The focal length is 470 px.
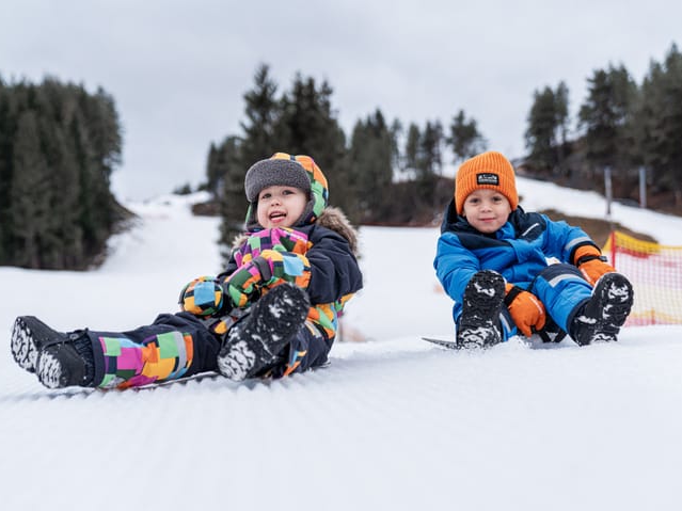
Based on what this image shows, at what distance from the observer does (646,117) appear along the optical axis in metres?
29.0

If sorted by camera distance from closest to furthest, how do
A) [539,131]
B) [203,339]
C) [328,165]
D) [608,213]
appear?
1. [203,339]
2. [328,165]
3. [608,213]
4. [539,131]

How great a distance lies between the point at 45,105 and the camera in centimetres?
2708

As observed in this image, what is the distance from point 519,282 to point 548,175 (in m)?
33.3

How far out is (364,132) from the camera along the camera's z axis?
4551 cm

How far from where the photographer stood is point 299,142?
12863 millimetres

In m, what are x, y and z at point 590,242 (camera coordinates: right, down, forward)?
(1.25, -0.06, 2.39)

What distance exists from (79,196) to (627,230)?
24989 mm

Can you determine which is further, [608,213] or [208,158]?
[208,158]

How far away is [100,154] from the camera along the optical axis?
3254 centimetres

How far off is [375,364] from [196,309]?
0.71m

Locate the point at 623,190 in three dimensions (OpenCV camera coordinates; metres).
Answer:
(17.53, -4.04, 29.45)

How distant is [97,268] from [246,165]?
46.5 ft

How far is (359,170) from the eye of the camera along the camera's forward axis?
37911 millimetres

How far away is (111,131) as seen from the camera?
3569cm

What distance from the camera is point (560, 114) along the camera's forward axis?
33.7 m

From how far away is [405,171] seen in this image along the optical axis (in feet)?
140

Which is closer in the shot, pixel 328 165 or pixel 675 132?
pixel 328 165

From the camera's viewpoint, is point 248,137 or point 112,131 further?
point 112,131

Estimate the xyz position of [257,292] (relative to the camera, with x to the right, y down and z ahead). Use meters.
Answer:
(-0.30, 0.14, 1.72)

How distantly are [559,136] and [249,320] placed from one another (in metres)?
38.3

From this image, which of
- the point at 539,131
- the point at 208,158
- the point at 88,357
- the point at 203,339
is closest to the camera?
the point at 88,357

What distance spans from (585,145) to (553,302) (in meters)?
32.9
